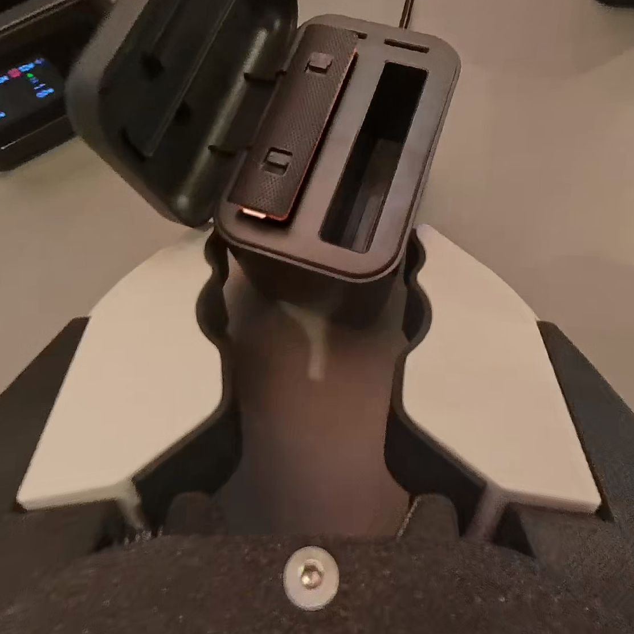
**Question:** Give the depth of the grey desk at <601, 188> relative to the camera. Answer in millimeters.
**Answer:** 157

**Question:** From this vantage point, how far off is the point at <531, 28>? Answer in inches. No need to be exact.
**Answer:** 7

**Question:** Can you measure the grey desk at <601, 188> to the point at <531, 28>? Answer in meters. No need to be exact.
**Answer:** 0.08

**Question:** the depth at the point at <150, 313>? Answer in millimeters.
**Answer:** 91

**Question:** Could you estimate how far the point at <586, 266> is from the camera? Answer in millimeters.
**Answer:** 151

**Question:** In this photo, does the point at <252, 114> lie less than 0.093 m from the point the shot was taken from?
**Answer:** No.

